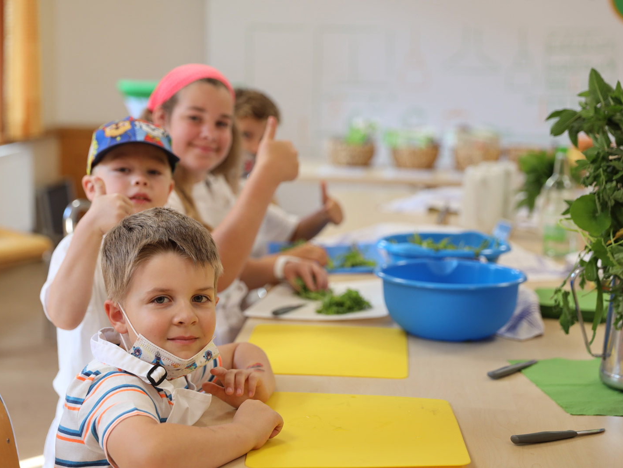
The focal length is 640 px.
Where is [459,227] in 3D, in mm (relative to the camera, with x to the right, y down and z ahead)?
(537, -24, 2314)

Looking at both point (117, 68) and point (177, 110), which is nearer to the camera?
point (177, 110)

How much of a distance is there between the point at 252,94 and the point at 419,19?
3.05 metres

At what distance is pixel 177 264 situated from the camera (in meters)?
0.76

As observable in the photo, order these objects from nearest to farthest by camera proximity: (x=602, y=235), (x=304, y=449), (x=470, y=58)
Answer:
(x=304, y=449), (x=602, y=235), (x=470, y=58)

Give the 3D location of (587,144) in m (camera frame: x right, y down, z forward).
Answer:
(0.83, -0.27, 1.94)

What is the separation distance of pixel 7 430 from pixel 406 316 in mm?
686

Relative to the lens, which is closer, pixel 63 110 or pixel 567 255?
pixel 567 255

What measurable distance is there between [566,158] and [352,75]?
302cm

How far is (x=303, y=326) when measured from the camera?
4.14 feet

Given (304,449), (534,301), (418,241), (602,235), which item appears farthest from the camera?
(418,241)

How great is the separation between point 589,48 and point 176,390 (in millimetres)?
4809

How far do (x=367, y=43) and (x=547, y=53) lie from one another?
1336 mm

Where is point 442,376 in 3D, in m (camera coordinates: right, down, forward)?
(0.21, 0.23, 1.03)

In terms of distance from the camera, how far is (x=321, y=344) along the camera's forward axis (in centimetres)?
115

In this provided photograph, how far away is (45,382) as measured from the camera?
2.73 m

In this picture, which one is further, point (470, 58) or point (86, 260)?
point (470, 58)

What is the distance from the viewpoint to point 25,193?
4434mm

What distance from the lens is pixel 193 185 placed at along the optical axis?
1.64 m

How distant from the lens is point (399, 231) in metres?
2.14

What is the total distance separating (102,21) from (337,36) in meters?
1.84

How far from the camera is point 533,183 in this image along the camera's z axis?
232 centimetres

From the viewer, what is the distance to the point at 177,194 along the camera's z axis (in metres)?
1.43
